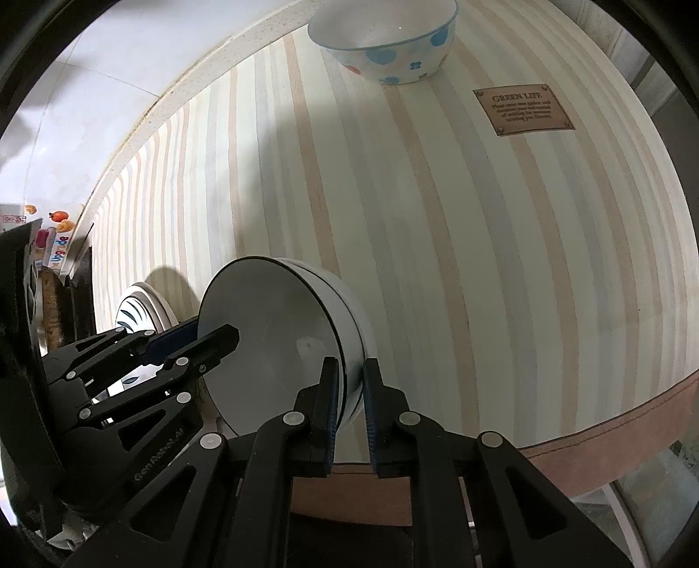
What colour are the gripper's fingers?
The gripper's fingers are black.
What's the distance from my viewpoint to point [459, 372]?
Around 17.2cm
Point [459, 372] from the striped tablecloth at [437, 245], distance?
Around 8.9cm
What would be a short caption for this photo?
Robot gripper handling dishes on a table
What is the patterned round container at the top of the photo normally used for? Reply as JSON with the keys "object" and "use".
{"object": "bowl", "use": "holding or serving food"}
